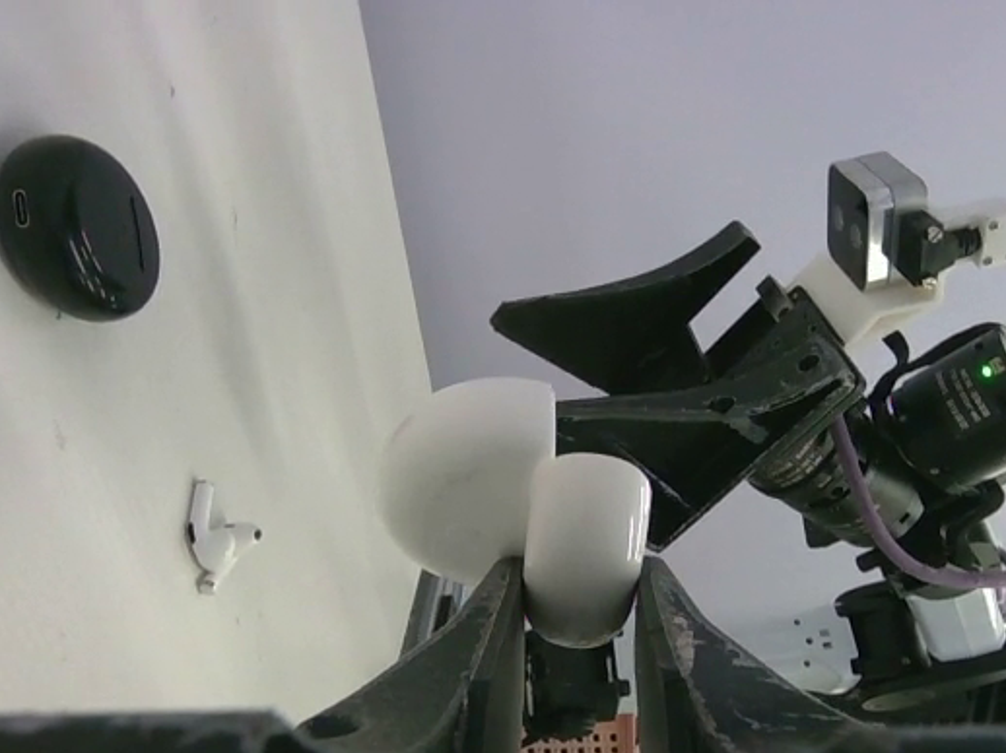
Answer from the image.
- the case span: 3.5 cm
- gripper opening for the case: 2.0 cm
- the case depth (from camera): 12.6 cm
